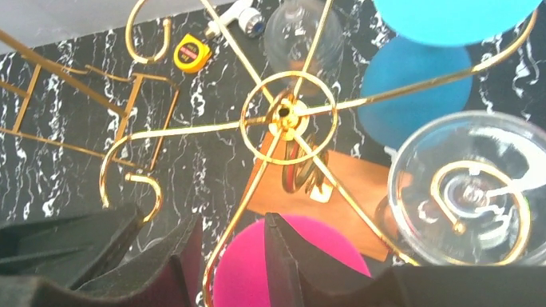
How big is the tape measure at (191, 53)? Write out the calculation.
Physical size ≈ 5.8 cm
Edges: (181, 69), (200, 41)
Size in pixels = √((200 − 181)² + (69 − 41)²) = 34 px
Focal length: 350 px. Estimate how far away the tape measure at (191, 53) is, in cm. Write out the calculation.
Distance = focal length × physical size / size in pixels = 350 × 5.8 / 34 = 59.7 cm
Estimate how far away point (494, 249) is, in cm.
14.0
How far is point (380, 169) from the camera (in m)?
0.470
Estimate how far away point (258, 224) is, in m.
0.167
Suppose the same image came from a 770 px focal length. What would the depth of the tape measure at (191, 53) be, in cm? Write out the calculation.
Distance = focal length × physical size / size in pixels = 770 × 5.8 / 34 = 131.4 cm
